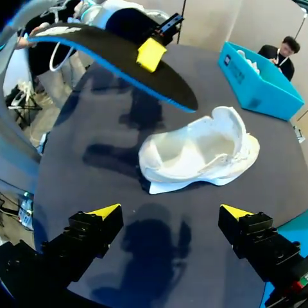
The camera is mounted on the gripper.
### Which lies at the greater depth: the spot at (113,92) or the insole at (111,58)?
spot at (113,92)

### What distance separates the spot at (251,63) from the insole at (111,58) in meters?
0.611

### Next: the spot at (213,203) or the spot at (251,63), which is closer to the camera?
spot at (213,203)

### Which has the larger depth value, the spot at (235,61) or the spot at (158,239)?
spot at (235,61)

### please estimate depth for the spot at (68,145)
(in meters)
0.321

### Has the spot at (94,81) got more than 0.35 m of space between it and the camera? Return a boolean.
true

